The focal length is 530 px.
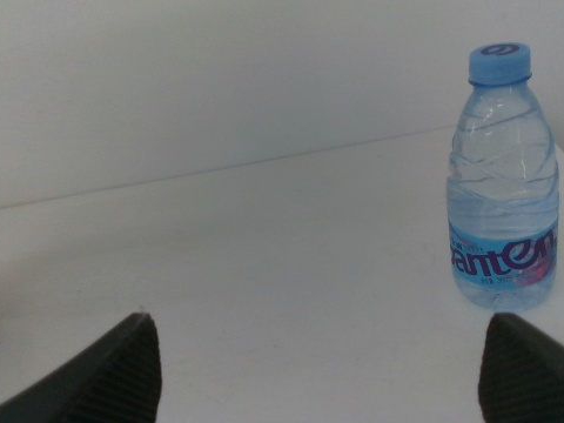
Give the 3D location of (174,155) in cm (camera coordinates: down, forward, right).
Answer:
(-6.7, 63.7, -12.9)

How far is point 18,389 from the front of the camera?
37.7 cm

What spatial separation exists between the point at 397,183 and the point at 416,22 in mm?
170

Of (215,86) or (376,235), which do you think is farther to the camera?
(215,86)

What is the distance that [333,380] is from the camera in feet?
1.076

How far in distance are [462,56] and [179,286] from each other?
378mm

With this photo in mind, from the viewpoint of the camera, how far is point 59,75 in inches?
23.26

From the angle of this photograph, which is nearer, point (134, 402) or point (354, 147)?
point (134, 402)

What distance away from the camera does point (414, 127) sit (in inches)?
24.01

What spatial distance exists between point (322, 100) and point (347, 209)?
0.506 ft

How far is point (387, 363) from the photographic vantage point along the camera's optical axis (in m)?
0.331

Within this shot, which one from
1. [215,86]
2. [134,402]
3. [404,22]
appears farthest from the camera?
[215,86]

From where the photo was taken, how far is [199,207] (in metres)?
0.570

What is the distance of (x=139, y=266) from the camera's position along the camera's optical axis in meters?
0.490

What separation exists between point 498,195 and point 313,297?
15.8 cm

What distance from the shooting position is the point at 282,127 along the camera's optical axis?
614 millimetres

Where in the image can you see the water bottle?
(503,182)

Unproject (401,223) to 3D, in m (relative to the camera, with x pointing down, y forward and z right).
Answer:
(0.011, 0.465, 0.105)
